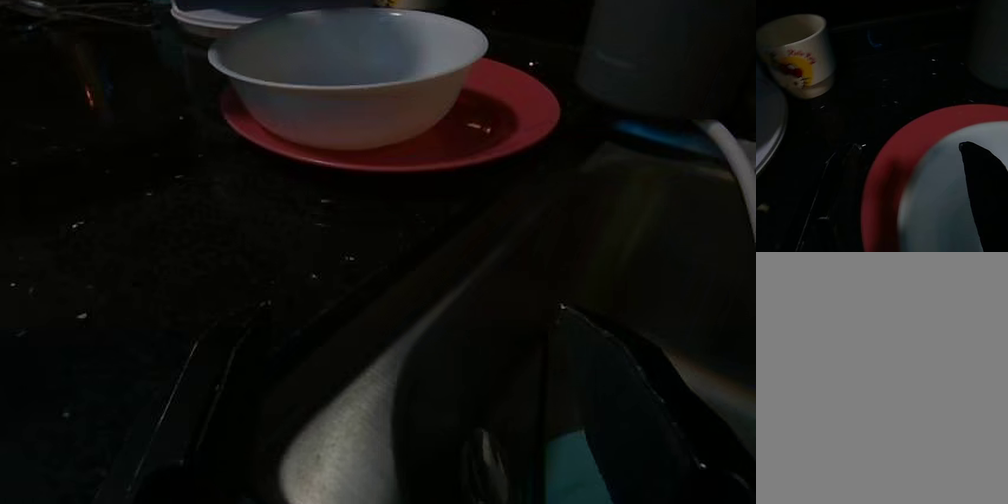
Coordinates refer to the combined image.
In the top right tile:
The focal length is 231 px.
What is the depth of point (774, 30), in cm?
28.0
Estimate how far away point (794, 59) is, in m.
0.255
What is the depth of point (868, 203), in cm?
17.3
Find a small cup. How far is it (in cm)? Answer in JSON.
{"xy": [797, 54], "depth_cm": 25.2}
